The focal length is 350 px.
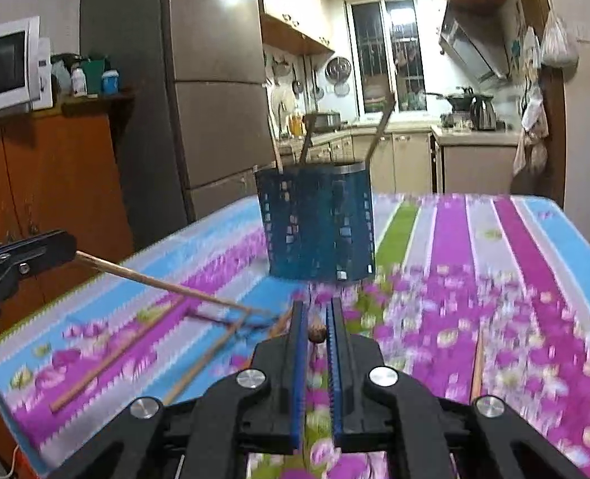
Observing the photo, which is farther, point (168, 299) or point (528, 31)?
point (528, 31)

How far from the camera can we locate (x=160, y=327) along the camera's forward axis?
0.369m

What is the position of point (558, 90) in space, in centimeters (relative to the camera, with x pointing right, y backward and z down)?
(111.7, -103.8, -63.6)

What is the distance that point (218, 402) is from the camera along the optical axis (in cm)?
7.2

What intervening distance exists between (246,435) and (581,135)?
165.6 cm

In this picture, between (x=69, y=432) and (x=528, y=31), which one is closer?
(x=69, y=432)

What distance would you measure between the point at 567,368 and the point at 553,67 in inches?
57.63

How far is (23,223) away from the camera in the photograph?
2.402ft

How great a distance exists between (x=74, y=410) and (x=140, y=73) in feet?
3.586

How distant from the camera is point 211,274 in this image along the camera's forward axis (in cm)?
49.5

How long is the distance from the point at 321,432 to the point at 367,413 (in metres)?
0.170

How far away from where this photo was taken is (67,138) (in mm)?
847

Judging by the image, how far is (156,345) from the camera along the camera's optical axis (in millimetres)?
335

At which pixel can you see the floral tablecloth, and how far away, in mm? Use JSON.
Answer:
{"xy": [511, 285], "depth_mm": 338}

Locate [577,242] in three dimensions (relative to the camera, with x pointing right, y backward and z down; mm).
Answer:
(431, -394, 8)

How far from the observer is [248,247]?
1.893 ft

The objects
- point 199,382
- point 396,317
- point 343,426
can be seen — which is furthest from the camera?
point 396,317

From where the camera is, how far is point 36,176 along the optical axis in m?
0.760
